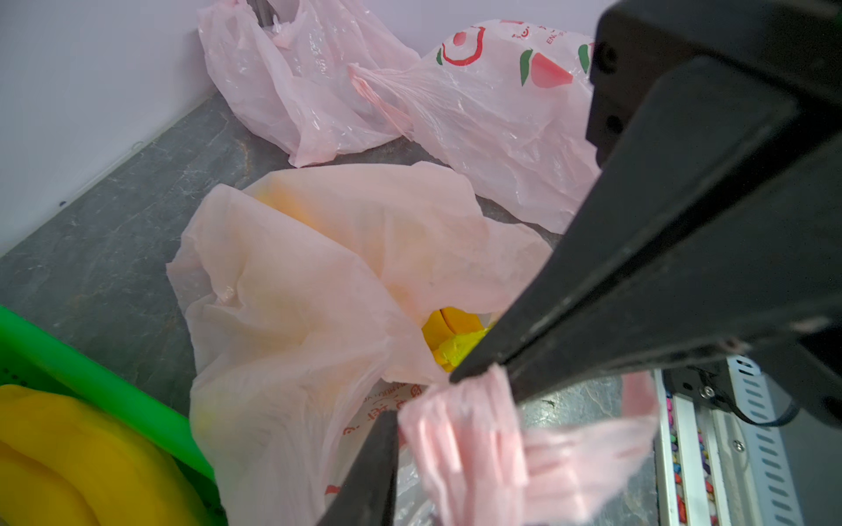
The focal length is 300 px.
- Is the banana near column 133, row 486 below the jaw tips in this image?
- yes
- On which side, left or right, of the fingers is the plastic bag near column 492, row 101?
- right
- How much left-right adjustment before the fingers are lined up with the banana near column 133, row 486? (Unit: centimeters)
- 16.3 cm left
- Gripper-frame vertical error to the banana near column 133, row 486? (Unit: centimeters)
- 9.2 cm down
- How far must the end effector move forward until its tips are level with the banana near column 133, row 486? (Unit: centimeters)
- 3.1 cm
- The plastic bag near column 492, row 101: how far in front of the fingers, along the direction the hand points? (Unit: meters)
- 0.331 m
